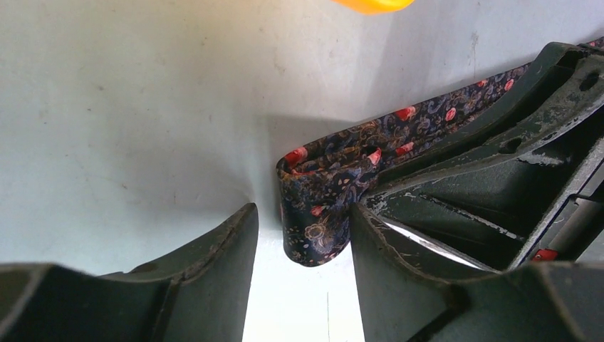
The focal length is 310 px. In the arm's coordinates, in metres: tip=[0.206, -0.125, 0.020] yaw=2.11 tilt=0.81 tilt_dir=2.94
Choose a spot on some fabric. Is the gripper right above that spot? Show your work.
Fabric: at (327, 171)
Going straight down, the gripper lands at: (299, 208)
Error right in the picture ≈ 0.007 m
Error up in the picture ≈ 0.020 m
Picture right, in the arm's axes = (cos(yaw), sin(yaw)) = (cos(2.11), sin(2.11)) = (-0.513, 0.858)
Picture up, in the arm's axes = (-sin(yaw), cos(yaw)) = (-0.858, -0.513)
Move = error right × picture right + error up × picture up = 0.007 × (-0.513, 0.858) + 0.020 × (-0.858, -0.513) = (-0.021, -0.004) m
New position = tip + move = (0.206, -0.125) + (-0.021, -0.004) = (0.185, -0.129) m
Length of the move = √((-0.021)² + (-0.004)²) = 0.021 m
Lined up (within 0.02 m)? 0.021 ≥ 0.02, so no
